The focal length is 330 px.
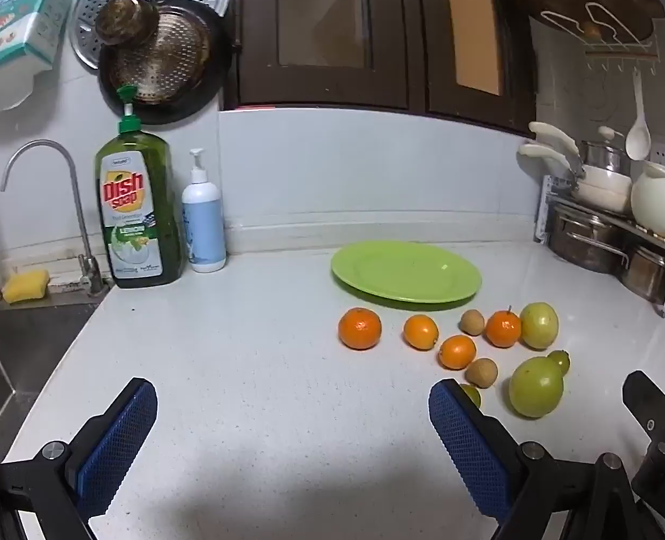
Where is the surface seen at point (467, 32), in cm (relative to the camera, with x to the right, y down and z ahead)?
(33.5, -55.6, 57.7)

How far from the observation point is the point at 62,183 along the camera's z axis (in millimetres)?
424

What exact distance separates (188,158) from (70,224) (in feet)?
0.844

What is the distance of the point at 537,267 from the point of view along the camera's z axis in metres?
0.557

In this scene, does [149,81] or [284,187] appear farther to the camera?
[284,187]

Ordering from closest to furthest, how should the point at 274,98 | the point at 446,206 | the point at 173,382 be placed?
the point at 173,382, the point at 274,98, the point at 446,206

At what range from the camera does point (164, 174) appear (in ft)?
1.288

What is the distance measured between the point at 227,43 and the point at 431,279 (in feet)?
1.585

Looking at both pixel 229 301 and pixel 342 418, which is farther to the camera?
pixel 229 301

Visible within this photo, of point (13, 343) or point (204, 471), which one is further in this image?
point (13, 343)

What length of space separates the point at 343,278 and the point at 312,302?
5.2cm

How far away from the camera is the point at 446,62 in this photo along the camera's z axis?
58.9 centimetres

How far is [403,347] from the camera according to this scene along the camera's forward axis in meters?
0.321

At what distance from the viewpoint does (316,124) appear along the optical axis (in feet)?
1.715

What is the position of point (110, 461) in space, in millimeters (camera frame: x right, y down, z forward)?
(-58, 51, 61)

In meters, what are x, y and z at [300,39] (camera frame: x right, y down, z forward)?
(-0.048, -0.450, 0.523)

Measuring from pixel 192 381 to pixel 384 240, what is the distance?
1.480 feet

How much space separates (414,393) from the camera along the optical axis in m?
0.258

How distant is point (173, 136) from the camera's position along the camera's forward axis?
18.33 inches

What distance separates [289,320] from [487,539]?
0.291 metres

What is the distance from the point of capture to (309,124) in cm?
51.9

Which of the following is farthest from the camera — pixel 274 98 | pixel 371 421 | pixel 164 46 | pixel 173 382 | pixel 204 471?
pixel 274 98

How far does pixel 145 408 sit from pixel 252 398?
0.168 meters
